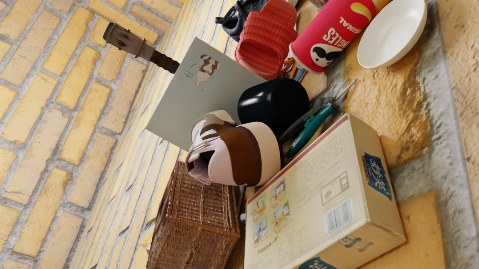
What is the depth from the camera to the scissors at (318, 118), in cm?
59.2
